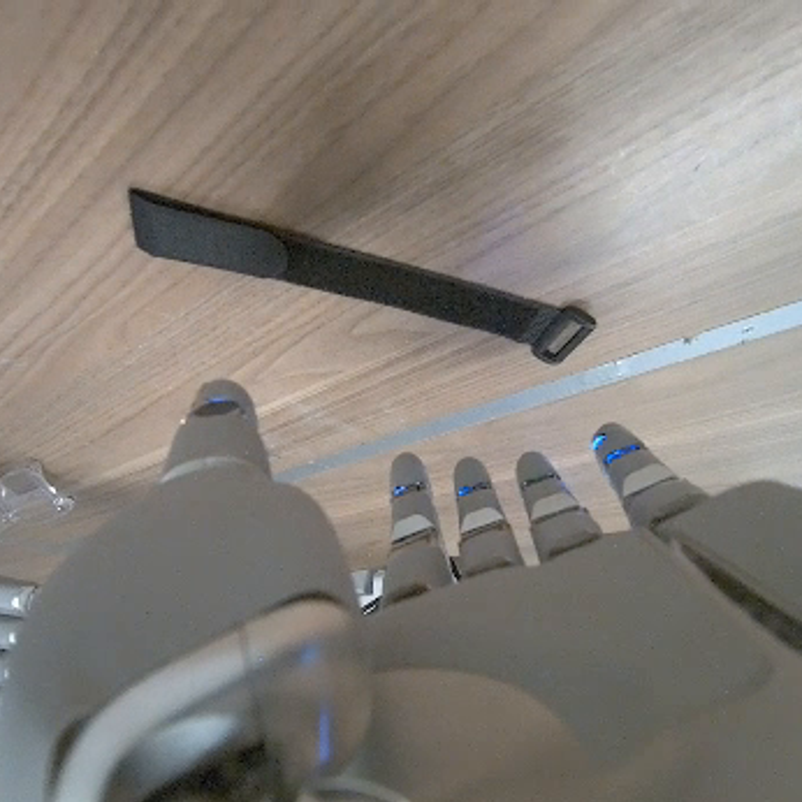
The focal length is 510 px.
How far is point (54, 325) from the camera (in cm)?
25.8
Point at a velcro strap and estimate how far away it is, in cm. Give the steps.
Location: (341, 270)
Endpoints: (133, 219), (583, 340)
Apparent span = √((583 − 133)² + (340 − 219)²) = 466 px
Physical span ≈ 19.8 cm
Depth = focal length × physical span ÷ apparent span = 510 × 19.8 ÷ 466 = 21.7 cm
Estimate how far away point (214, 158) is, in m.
0.177
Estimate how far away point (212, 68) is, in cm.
15.3
